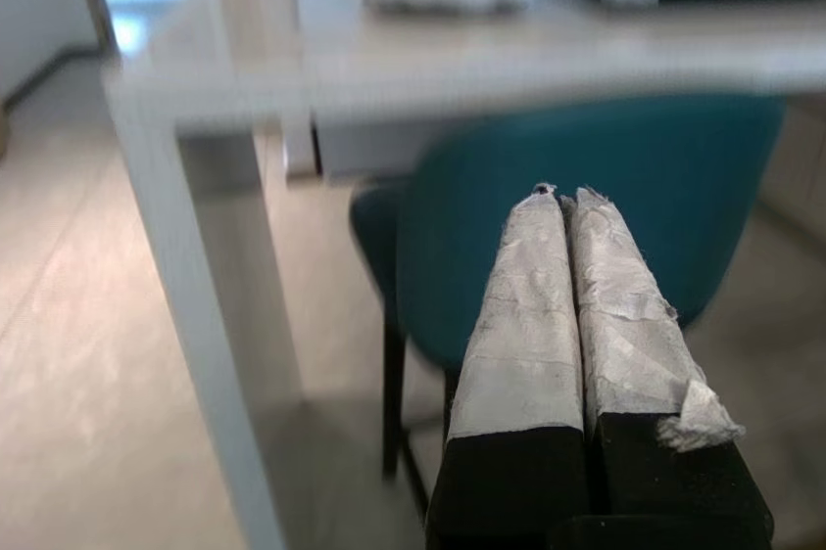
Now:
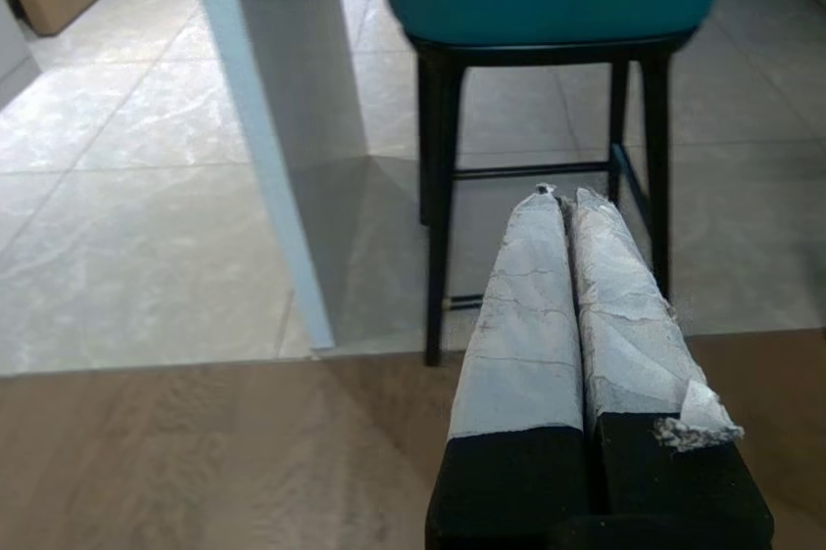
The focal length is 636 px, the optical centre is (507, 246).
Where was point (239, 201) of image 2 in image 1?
[160, 484]
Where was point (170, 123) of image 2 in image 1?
[54, 386]
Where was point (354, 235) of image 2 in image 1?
[313, 511]
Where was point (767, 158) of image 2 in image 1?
[706, 339]
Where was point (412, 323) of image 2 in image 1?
out of view
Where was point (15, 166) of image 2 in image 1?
out of view
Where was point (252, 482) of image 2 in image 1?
out of view
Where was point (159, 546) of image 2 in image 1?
out of view
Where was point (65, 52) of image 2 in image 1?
out of view
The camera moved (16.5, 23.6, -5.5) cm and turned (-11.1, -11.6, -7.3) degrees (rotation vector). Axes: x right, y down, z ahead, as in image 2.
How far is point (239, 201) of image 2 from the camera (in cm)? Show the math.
In image 1: (160, 484)
Lens distortion: small
Without the rotation = (160, 484) rotated by (11.1, 11.6, 7.3) degrees = (307, 306)
Parallax in y = 306 - 201 = 105 px
Pixels from centre = 306 - 246 = 60 px
Depth = (focal length · move down - pixels from centre · move ahead) / parallax = (636 · 23.6 - 60 · (-5.5)) / 105 = (15009.6 - (-330)) / 105 = 15339.6 / 105 = 146.1 cm
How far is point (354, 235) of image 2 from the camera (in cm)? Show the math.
In image 1: (313, 511)
Lens distortion: small
Without the rotation = (313, 511) rotated by (11.1, 11.6, 7.3) degrees = (433, 352)
Parallax in y = 352 - 235 = 117 px
Pixels from centre = 352 - 246 = 106 px
Depth = (focal length · move down - pixels from centre · move ahead) / parallax = (636 · 23.6 - 106 · (-5.5)) / 117 = (15009.6 - (-583)) / 117 = 15592.6 / 117 = 133.3 cm
